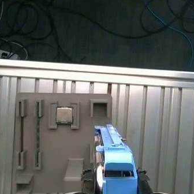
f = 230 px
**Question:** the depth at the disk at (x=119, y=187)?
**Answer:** 13.3 cm

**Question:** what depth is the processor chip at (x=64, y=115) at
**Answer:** 48.2 cm

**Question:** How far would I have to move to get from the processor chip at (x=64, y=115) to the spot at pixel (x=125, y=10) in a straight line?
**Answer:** 103.0 cm

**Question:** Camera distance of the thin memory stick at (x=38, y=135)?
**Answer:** 48.3 cm

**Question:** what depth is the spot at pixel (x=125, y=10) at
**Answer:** 132.8 cm

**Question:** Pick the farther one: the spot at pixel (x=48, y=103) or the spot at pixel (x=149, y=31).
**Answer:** The spot at pixel (x=149, y=31)

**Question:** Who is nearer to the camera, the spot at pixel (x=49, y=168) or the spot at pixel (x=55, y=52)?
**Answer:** The spot at pixel (x=49, y=168)

